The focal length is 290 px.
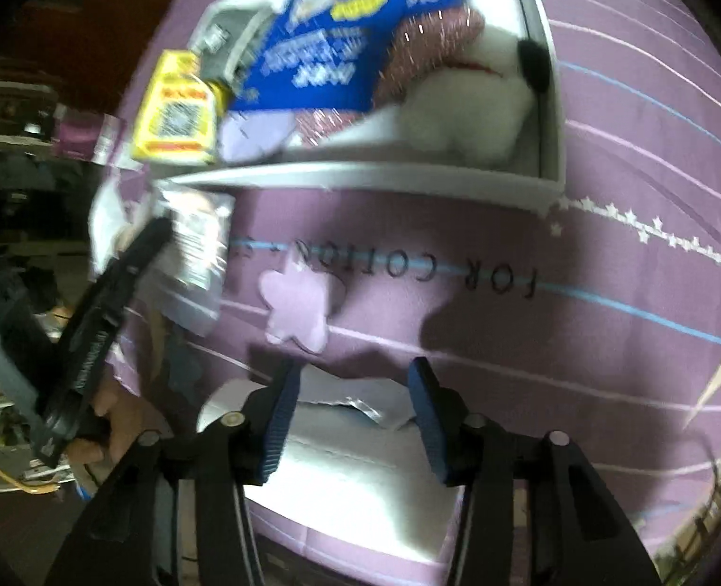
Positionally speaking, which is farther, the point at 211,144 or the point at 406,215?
the point at 211,144

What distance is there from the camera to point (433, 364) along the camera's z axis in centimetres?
13.6

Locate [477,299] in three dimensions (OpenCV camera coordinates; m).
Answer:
(0.053, 0.003, 0.126)

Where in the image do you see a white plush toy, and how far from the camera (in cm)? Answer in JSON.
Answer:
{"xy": [470, 112], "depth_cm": 8.6}

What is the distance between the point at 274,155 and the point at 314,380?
13.3 centimetres

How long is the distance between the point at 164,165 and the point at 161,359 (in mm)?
185

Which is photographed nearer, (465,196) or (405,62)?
(405,62)

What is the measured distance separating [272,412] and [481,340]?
0.312 ft

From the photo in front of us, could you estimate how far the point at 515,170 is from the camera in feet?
0.358

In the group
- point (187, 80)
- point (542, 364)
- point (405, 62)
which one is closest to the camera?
point (405, 62)

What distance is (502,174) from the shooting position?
8.1 cm

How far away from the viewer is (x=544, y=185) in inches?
2.97

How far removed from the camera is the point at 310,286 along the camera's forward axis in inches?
6.26

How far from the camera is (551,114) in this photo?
0.262 feet

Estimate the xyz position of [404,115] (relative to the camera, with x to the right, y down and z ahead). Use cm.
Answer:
(1.9, -7.5, 10.6)

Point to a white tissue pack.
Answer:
(356,477)

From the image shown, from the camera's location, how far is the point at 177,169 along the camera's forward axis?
0.588 feet

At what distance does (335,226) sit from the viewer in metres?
0.151

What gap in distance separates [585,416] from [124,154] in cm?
43.3
